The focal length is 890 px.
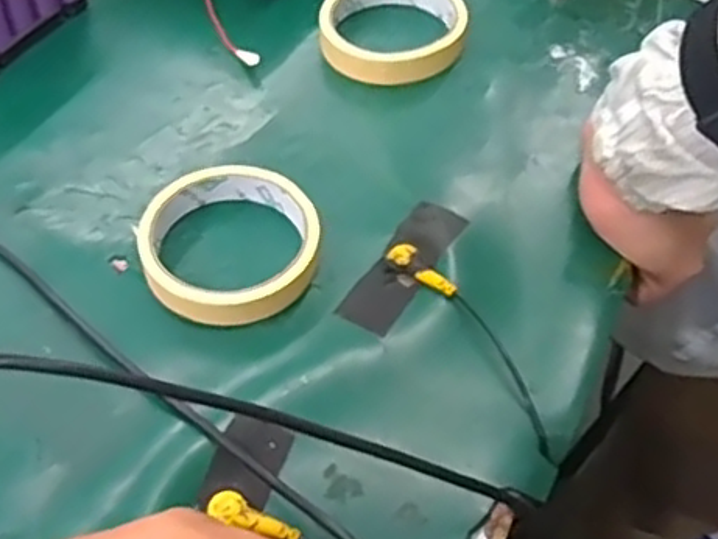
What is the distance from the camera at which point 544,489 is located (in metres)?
0.39

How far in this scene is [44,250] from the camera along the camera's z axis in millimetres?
453

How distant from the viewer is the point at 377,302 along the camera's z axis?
43.6cm

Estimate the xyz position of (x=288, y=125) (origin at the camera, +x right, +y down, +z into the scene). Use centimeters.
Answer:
(-4.2, -8.4, 51.9)

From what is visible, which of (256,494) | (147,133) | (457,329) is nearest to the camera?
(256,494)

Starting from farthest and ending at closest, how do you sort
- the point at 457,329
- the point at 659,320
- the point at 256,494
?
1. the point at 659,320
2. the point at 457,329
3. the point at 256,494

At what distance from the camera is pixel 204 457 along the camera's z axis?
0.38 m

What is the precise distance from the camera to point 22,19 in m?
0.55

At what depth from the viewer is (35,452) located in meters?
0.39

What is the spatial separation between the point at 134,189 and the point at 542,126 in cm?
23.4

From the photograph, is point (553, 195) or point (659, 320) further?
point (659, 320)

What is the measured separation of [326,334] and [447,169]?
5.11 inches

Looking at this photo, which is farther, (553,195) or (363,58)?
(363,58)

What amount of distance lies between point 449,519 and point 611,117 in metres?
0.20

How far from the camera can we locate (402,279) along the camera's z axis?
44.4 centimetres

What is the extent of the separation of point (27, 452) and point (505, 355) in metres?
0.22

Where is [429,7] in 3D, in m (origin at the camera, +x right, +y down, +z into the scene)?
(0.043, -0.168, 0.583)

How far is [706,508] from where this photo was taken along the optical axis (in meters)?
1.13

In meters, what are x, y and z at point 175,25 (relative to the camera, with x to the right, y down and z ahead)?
(-0.121, -0.159, 0.576)

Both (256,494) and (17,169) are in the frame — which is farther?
(17,169)

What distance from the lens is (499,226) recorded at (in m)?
0.47

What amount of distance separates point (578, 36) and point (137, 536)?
0.44m

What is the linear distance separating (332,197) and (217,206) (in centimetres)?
6.2
